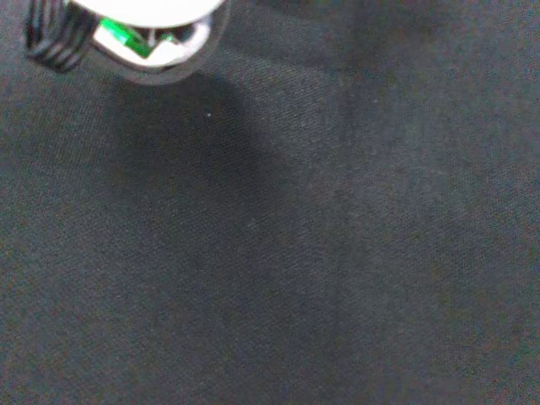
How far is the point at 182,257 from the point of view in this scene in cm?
11.6

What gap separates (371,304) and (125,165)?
0.066 meters

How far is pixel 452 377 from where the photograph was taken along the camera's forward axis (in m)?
0.113

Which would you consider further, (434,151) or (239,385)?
(434,151)

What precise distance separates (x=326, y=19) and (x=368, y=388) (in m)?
0.101

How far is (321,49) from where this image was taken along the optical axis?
145 mm

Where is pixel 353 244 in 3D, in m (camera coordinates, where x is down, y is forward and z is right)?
(0.010, 0.123, 0.019)

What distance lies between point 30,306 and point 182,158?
0.046 metres

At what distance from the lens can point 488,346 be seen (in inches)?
4.62

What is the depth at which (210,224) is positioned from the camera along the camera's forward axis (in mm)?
120

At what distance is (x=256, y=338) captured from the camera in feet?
0.363

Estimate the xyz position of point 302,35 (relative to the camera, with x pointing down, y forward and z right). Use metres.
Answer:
(-0.048, 0.146, 0.008)

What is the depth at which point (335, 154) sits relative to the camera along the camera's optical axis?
0.132 m

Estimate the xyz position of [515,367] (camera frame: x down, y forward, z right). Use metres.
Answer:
(0.037, 0.116, 0.054)

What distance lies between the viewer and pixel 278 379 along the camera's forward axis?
0.355 ft

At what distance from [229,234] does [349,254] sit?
29mm

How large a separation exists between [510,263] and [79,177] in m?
0.104

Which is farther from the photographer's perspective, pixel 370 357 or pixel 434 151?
pixel 434 151

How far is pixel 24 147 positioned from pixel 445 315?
104 millimetres

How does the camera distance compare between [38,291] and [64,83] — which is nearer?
[38,291]

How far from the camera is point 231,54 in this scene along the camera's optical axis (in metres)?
0.140
